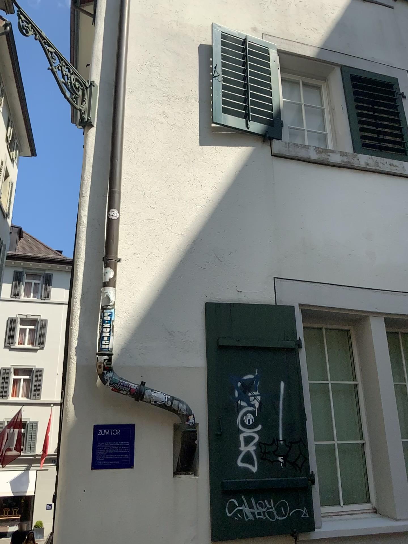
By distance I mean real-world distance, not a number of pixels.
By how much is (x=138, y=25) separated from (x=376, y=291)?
3339 mm

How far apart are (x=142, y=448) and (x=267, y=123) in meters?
3.13

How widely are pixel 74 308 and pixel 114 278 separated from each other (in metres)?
0.37

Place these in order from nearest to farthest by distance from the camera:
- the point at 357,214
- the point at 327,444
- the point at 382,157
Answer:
the point at 327,444, the point at 357,214, the point at 382,157

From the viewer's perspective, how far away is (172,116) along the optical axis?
13.5ft

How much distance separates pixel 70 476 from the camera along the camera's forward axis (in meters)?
2.95

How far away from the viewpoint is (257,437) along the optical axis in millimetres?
3346

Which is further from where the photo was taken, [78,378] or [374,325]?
[374,325]

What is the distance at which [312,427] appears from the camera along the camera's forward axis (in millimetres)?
3828

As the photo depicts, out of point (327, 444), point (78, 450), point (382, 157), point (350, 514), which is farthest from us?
point (382, 157)

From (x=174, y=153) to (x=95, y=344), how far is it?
180 cm

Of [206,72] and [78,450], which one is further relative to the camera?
[206,72]

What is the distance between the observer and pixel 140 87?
4.12 metres

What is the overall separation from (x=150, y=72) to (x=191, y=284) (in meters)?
2.07

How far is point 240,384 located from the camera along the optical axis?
136 inches

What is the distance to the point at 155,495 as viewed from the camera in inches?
120

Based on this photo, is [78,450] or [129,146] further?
[129,146]

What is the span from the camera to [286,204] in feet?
13.7

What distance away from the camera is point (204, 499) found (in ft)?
10.2

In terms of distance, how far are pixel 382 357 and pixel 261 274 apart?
1.30 m

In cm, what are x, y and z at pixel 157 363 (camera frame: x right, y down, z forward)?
(-35, 69, 336)

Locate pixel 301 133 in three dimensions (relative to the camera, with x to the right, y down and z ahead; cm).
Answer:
(98, -139, 461)

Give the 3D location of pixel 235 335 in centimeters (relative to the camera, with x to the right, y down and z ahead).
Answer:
(24, 52, 359)
